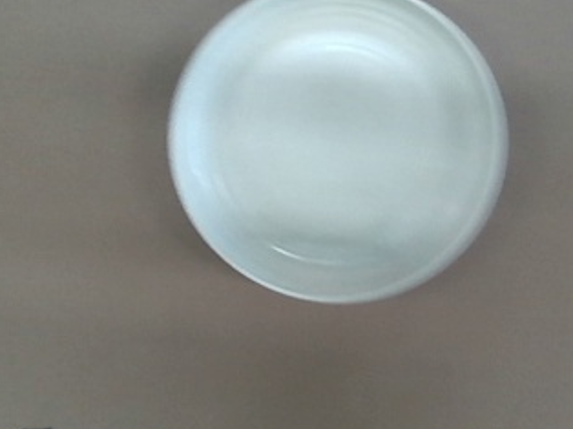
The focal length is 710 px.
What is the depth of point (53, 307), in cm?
48.5
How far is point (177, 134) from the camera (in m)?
0.42
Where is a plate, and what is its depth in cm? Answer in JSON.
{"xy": [338, 117], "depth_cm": 44.0}
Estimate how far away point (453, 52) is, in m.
0.42
